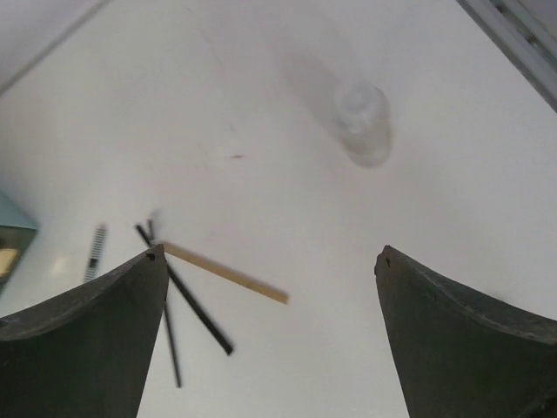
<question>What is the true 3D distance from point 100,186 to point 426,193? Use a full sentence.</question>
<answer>The distance separating point 100,186 and point 426,193 is roughly 36.1 cm.</answer>
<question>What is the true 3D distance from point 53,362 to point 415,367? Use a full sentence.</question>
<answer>The distance separating point 53,362 and point 415,367 is roughly 9.2 cm.</answer>
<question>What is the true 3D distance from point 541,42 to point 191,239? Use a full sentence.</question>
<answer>The distance separating point 541,42 and point 191,239 is roughly 37.4 cm.</answer>
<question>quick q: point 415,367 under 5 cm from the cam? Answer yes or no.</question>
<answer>No.</answer>
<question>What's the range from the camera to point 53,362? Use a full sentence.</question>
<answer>Relative to the camera, point 53,362 sits at a depth of 7.1 cm.</answer>
